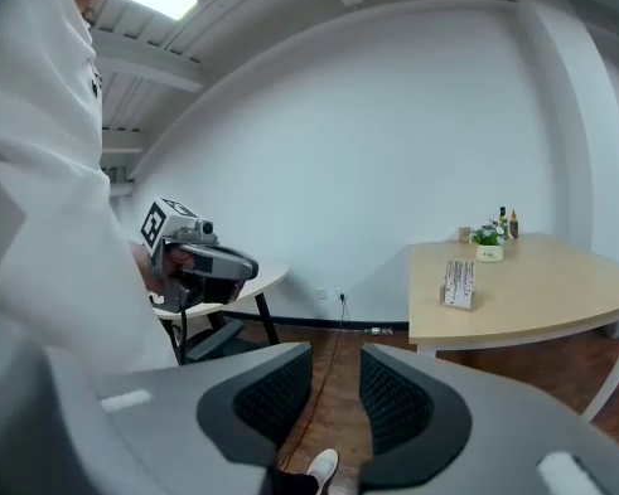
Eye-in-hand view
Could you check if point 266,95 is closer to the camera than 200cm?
Yes
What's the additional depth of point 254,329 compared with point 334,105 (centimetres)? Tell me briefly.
Estimated 66cm.
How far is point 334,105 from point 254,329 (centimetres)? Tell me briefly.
Straight line: 211cm.
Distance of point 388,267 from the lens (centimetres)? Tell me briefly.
Around 129cm.
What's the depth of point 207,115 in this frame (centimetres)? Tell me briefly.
Estimated at 165cm.
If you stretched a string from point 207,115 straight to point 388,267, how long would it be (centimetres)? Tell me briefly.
Estimated: 225cm.
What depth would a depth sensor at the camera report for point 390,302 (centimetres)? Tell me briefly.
Maybe 134cm.
